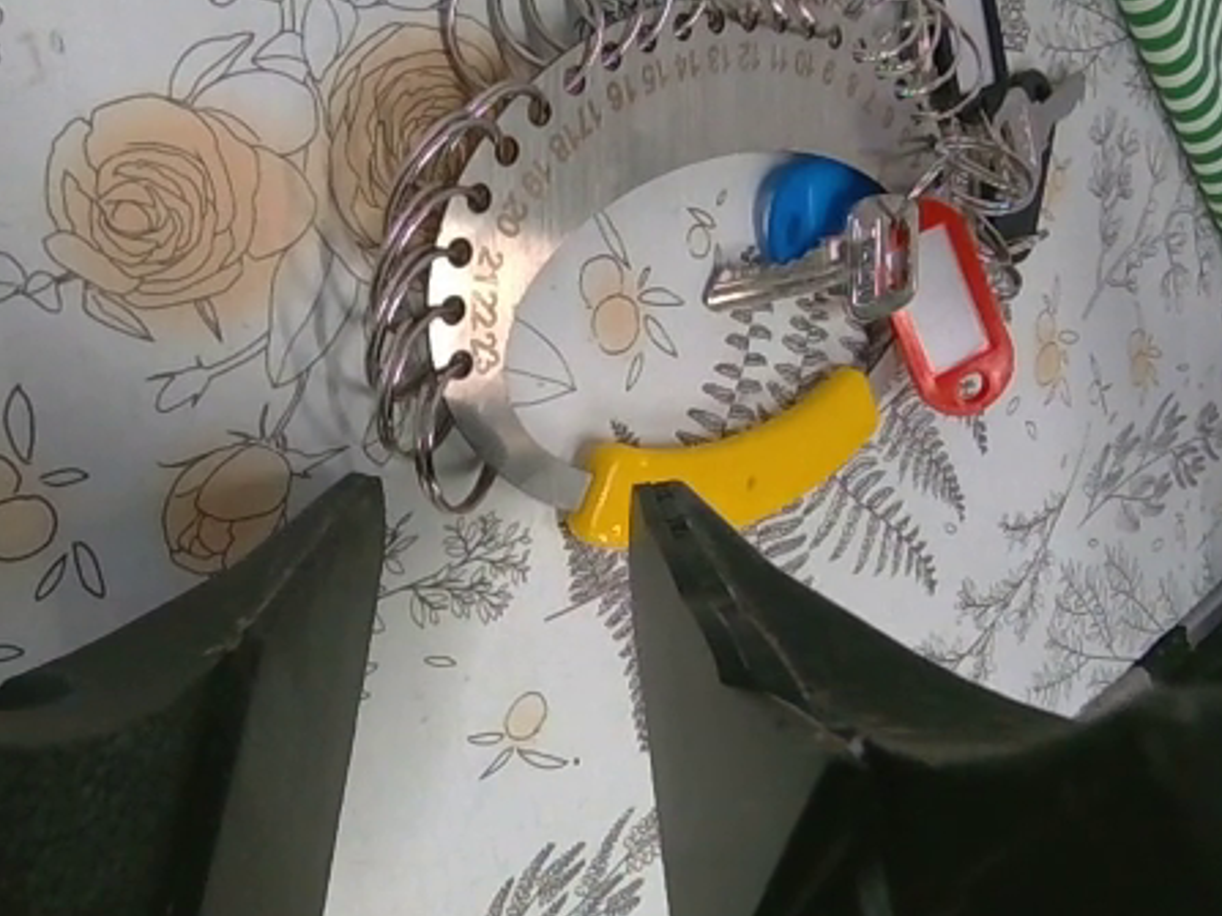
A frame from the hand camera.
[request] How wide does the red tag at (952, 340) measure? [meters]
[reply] 0.022 meters
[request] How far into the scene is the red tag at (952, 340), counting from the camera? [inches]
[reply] 8.7 inches
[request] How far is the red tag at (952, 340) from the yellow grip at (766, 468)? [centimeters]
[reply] 5.5 centimeters
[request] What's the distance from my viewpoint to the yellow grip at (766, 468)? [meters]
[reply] 0.199 meters
